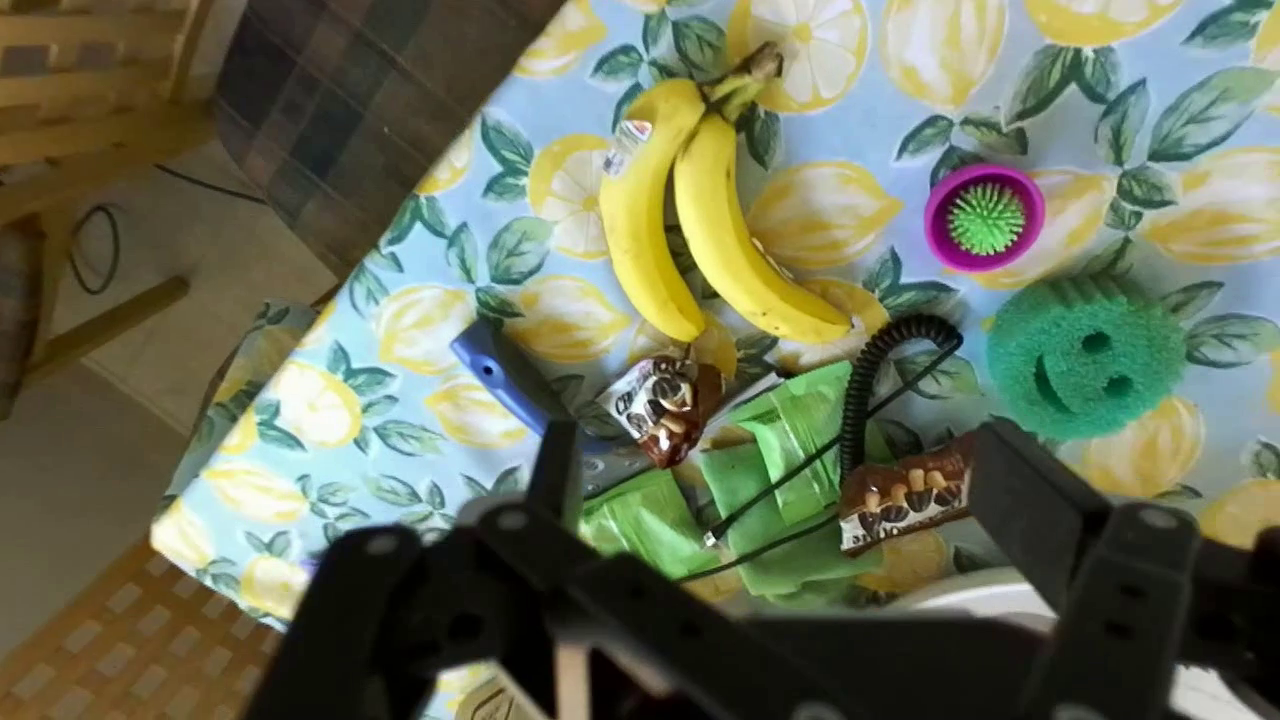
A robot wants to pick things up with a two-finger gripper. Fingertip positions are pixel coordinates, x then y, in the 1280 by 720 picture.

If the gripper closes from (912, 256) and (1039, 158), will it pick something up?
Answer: Yes

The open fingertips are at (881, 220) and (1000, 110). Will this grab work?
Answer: No

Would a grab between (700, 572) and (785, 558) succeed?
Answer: No

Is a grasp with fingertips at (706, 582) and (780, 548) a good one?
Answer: No

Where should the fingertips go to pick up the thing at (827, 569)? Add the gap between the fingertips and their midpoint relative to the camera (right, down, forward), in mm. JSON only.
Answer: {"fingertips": [[750, 599], [755, 516]], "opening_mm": 81, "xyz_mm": [81, 144, 537]}

